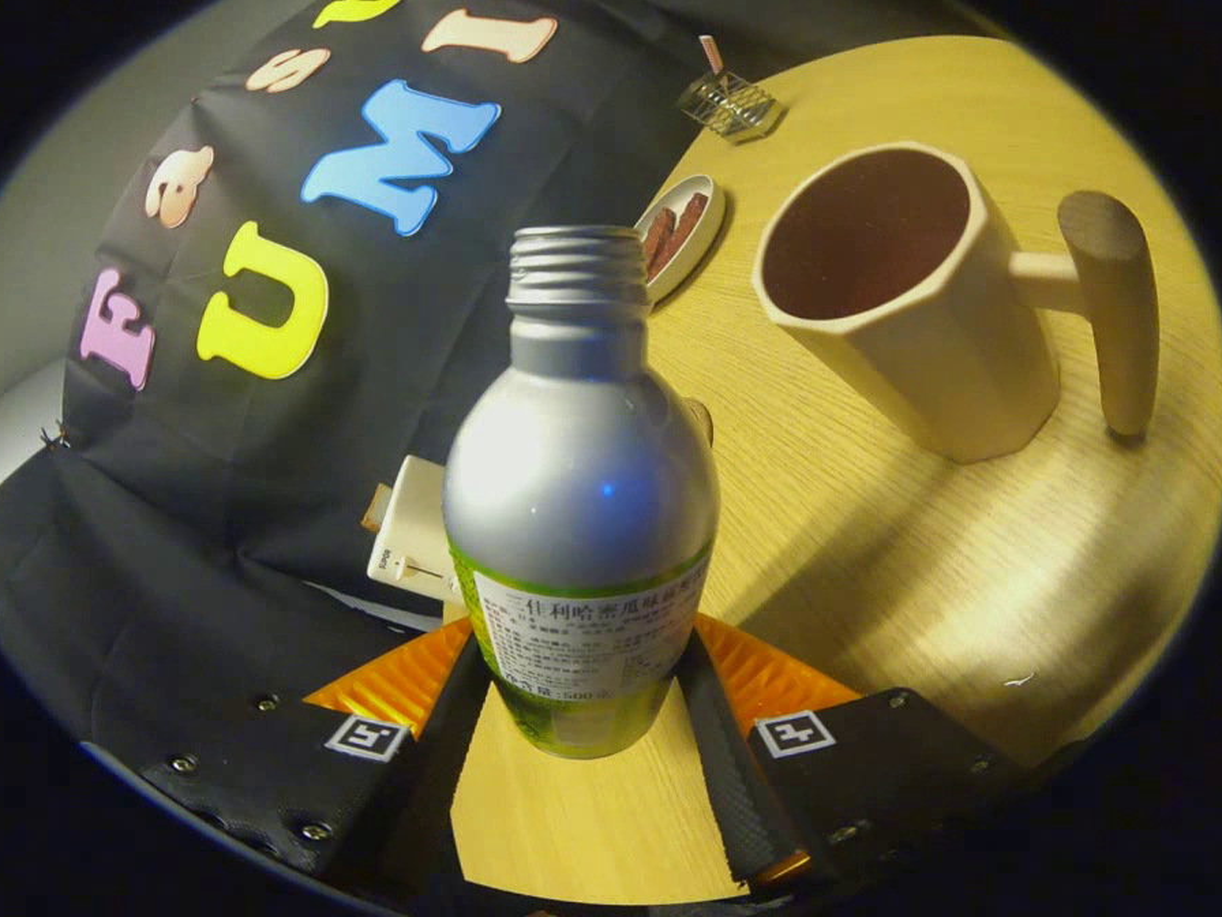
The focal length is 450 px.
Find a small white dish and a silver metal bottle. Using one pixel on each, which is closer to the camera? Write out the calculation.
Small white dish: at (696, 184), depth ≈ 45.4 cm
Silver metal bottle: at (580, 471), depth ≈ 7.7 cm
Depths: 7.7 < 45.4
Answer: silver metal bottle
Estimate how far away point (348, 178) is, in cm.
58.0
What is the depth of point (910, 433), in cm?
15.2
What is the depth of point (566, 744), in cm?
12.0
